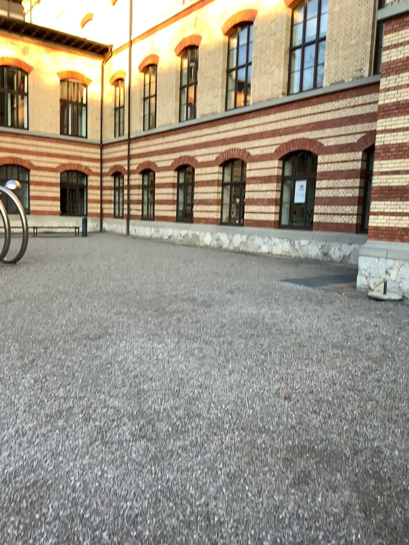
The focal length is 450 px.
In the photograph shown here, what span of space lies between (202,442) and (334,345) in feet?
7.64

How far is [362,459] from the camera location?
284 cm

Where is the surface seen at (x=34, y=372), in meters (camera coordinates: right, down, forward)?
(-1.52, 0.95, 4.05)

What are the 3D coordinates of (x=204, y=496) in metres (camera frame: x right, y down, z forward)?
(0.00, 1.26, 2.47)

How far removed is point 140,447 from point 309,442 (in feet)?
3.68

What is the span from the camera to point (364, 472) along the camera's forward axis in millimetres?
2703

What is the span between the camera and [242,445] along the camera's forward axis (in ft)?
9.84

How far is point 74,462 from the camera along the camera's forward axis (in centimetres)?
275

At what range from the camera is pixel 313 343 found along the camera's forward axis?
4898mm

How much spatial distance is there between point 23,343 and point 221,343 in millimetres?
2076

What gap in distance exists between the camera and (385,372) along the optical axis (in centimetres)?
423

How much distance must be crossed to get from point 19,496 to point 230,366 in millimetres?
2315

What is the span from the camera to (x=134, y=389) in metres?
3.85

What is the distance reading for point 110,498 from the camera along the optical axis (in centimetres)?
243

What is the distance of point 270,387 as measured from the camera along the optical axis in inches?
155

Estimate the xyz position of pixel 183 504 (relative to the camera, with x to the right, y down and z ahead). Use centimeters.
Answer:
(-11, 127, 240)

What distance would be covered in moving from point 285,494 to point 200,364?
199 centimetres
